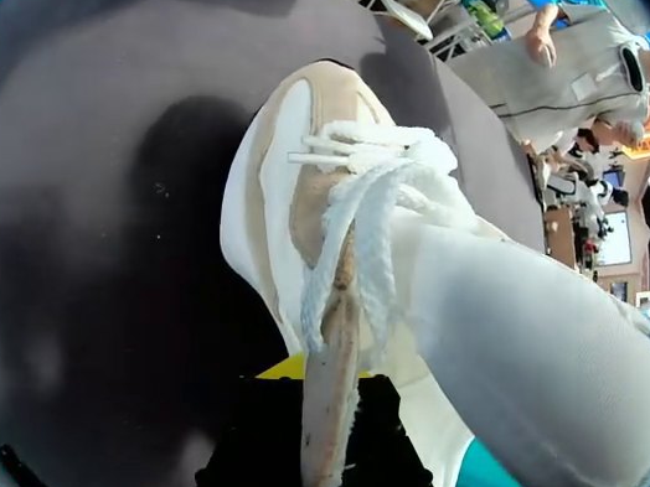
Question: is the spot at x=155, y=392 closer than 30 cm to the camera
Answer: yep

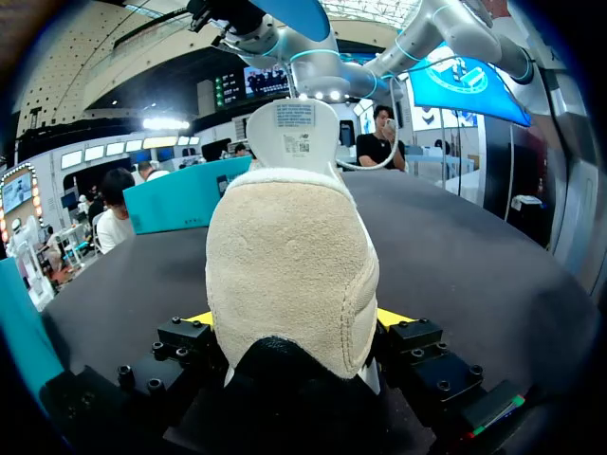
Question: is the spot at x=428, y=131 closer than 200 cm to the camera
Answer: nope

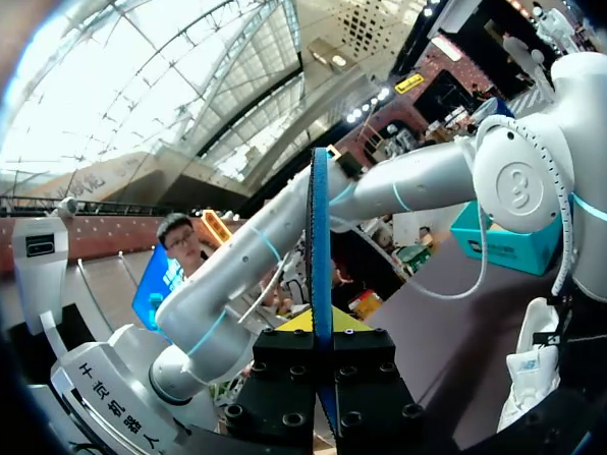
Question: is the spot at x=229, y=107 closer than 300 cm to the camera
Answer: nope

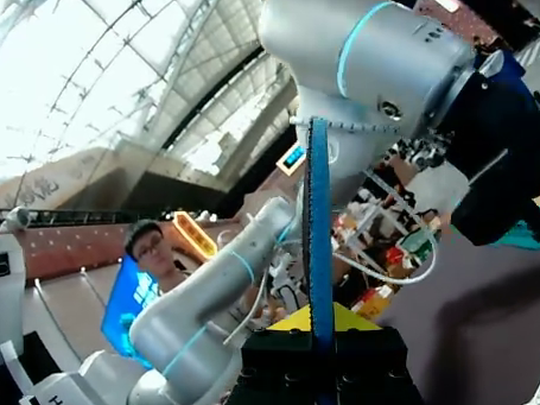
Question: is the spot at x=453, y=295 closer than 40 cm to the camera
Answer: nope

